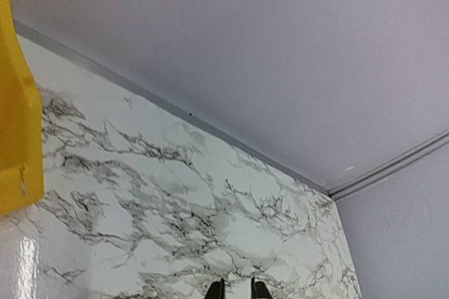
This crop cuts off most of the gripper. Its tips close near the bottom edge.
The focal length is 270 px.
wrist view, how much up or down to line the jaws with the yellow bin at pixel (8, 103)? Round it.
Offset is 6 centimetres up.
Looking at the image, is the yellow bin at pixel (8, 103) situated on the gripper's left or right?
Left, as far as I can tell.
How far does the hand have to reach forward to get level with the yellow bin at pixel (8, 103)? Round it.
About 6 centimetres.
